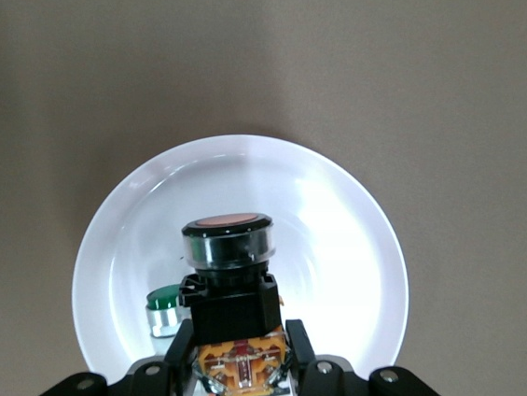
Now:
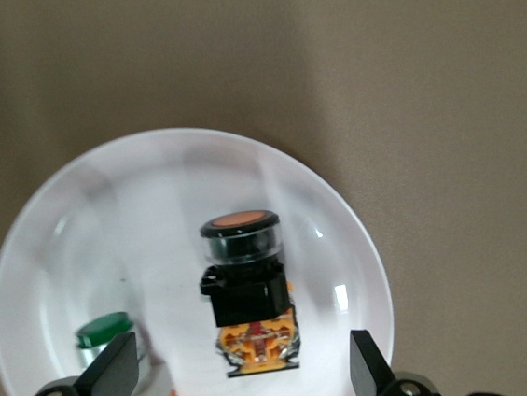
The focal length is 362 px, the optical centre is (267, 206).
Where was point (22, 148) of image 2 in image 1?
[103, 139]
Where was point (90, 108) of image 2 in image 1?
[166, 111]
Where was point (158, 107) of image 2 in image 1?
[224, 115]
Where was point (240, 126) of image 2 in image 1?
[291, 136]
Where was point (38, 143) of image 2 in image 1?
[118, 136]
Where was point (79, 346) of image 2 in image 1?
[149, 307]
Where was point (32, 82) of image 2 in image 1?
[118, 84]
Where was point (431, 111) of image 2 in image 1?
[445, 137]
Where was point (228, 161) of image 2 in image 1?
[281, 164]
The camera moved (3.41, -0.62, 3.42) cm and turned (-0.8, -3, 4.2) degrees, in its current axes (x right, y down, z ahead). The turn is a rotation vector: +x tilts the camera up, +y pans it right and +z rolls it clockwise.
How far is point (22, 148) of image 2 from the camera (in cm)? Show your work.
Match in image 1: (103, 139)
Lens distortion: small
With the camera's turn undone = (103, 139) rotated by (0.8, 3, -4.2) degrees = (120, 147)
Disparity in x = 120 - 22 = 98 px
Pixels from centre = 120 - 267 = -147 px
Depth = (focal length · move right - pixels from centre · move ahead) / disparity = (362 · 3.41 - (-147) · 3.42) / 98 = (1234.42 - (-502.74)) / 98 = 1737.16 / 98 = 17.7 cm
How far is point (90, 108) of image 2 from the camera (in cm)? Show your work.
Match in image 1: (166, 111)
Lens distortion: small
With the camera's turn undone = (166, 111) rotated by (0.8, 3, -4.2) degrees = (179, 114)
Disparity in x = 179 - 90 = 89 px
Pixels from centre = 179 - 267 = -88 px
Depth = (focal length · move right - pixels from centre · move ahead) / disparity = (362 · 3.41 - (-88) · 3.42) / 89 = (1234.42 - (-300.96)) / 89 = 1535.38 / 89 = 17.3 cm
